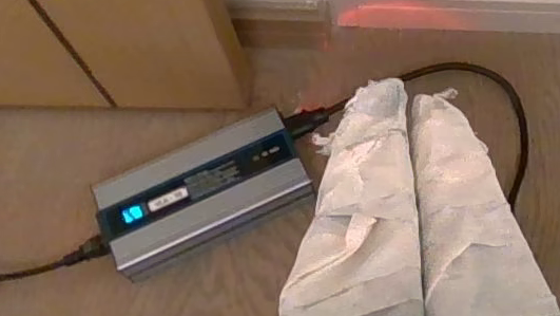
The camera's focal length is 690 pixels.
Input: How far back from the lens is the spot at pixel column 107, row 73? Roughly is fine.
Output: Its depth is about 0.77 m.
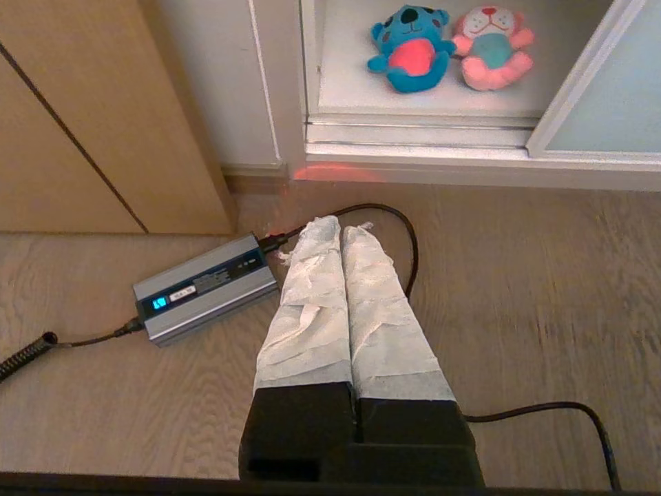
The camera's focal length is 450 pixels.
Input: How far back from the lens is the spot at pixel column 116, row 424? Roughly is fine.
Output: Its depth is about 0.69 m.
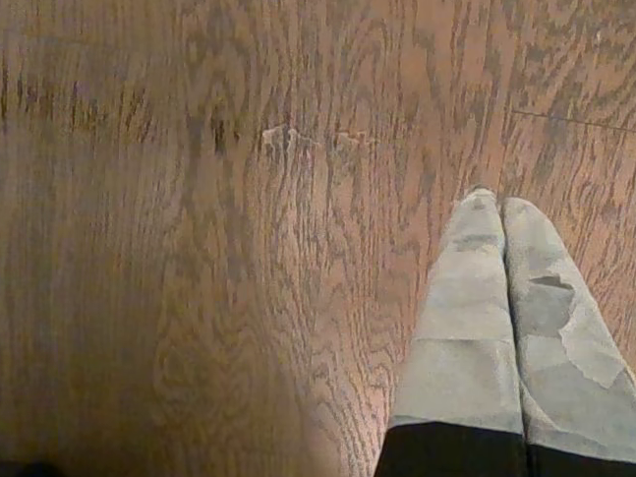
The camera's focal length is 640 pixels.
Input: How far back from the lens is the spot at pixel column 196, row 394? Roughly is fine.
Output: Its depth is about 0.59 m.
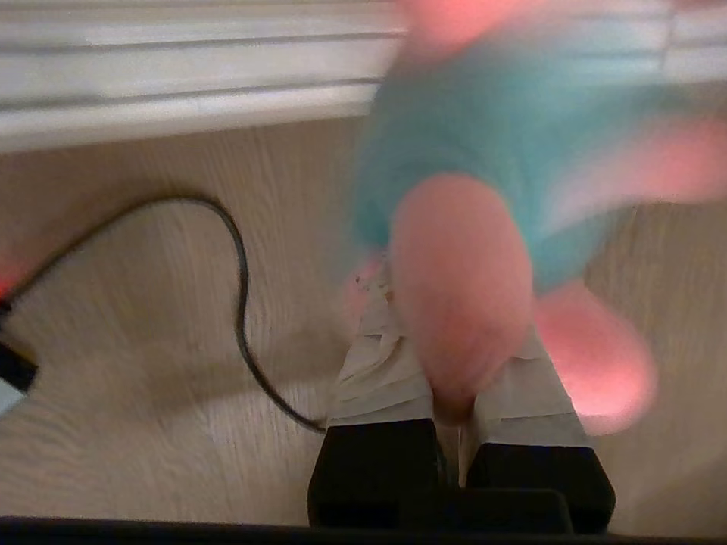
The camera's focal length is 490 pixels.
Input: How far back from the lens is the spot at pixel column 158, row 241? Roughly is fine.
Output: Its depth is about 0.56 m.
